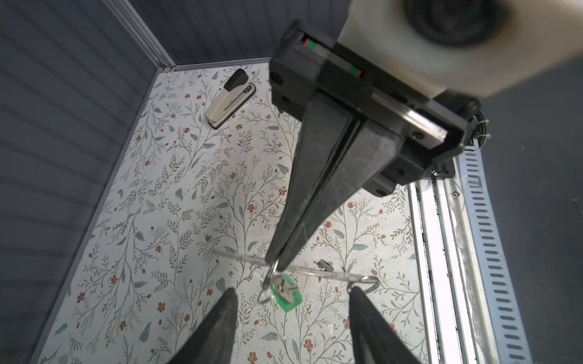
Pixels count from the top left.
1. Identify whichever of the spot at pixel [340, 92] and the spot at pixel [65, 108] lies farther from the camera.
The spot at pixel [65, 108].
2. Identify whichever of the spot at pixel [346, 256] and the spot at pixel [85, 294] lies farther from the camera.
The spot at pixel [85, 294].
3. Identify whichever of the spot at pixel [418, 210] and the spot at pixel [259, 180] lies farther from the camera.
The spot at pixel [259, 180].
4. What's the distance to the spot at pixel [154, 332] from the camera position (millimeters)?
380 mm.
